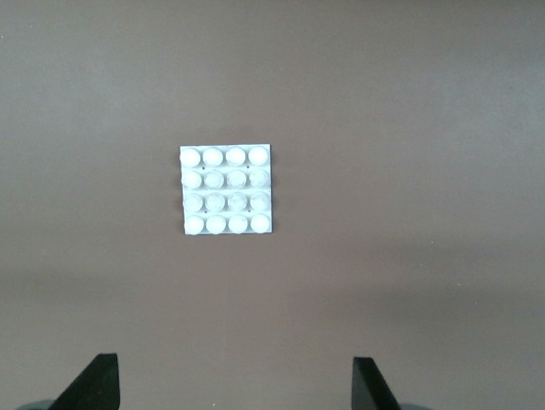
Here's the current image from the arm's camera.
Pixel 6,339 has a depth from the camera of 23.9 inches.
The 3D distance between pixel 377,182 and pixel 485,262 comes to 8.1 inches.
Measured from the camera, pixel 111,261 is 23.3 inches away.
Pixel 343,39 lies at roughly 21.6 inches from the camera.
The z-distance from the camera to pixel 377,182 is 22.7 inches.
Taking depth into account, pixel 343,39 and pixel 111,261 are 18.2 inches apart.
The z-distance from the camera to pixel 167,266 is 23.4 inches.
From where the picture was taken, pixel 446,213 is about 23.0 inches away.
